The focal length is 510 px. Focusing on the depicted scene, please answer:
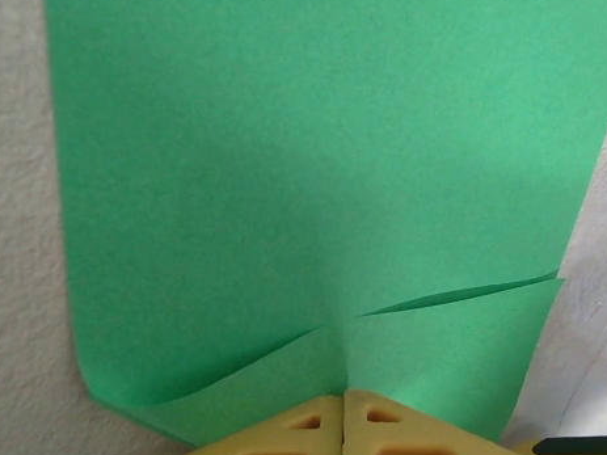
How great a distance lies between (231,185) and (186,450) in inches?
1.65

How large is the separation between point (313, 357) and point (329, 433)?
0.013 metres

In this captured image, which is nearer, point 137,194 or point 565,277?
point 137,194

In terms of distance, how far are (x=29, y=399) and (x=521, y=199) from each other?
0.090 meters

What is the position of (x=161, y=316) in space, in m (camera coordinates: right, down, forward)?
(-0.018, 0.012, 0.067)

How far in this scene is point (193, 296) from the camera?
69 millimetres

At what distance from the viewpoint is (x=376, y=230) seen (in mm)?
82

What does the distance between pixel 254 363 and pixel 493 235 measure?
0.054 metres

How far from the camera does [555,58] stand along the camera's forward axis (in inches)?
3.55

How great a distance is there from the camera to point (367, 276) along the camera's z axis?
0.085 metres

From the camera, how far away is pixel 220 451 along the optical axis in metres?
0.071

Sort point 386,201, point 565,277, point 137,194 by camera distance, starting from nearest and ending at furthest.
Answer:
point 137,194
point 386,201
point 565,277

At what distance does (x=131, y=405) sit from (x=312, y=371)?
0.097 feet

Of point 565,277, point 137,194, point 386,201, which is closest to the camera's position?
point 137,194

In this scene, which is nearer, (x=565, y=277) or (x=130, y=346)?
(x=130, y=346)

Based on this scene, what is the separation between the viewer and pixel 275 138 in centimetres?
6.7

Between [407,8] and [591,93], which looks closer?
[407,8]

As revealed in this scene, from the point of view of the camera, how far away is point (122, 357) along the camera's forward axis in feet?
0.218

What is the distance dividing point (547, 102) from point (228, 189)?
0.065m

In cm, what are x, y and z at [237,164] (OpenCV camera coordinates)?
(-0.8, -0.8, 6.5)

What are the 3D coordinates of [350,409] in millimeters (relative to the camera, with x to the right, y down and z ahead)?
(8, 29, 82)

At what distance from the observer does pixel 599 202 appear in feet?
0.386

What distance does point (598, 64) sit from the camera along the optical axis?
0.098 metres
